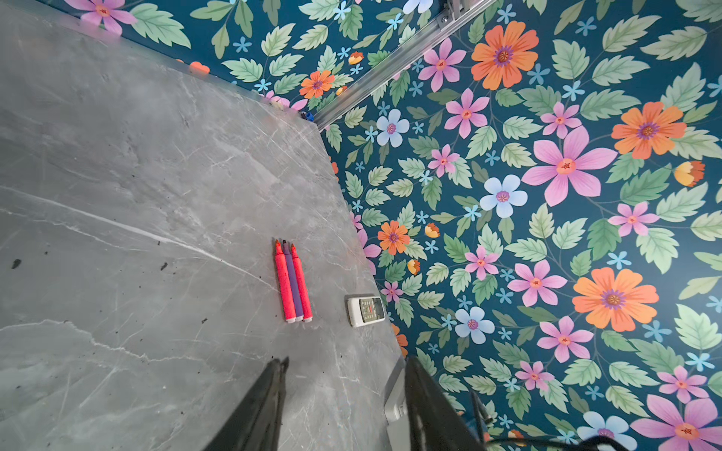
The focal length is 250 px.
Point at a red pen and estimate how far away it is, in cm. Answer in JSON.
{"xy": [282, 268], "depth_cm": 39.5}
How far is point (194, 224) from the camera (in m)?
0.315
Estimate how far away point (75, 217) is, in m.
0.226
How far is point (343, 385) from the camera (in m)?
0.436
